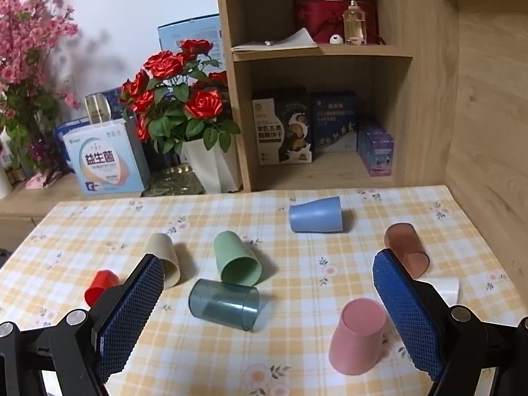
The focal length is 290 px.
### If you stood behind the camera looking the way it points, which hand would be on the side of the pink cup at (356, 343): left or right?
Right.

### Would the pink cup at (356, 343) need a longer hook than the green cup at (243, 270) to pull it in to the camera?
No.

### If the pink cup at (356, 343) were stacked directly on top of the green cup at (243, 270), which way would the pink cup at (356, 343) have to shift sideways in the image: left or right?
Left.

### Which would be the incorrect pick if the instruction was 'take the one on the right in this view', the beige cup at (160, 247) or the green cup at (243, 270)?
The beige cup.

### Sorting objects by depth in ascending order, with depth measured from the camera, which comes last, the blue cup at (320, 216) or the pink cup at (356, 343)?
The blue cup.

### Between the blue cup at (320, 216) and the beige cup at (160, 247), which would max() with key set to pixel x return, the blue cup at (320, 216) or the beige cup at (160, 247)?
The blue cup.

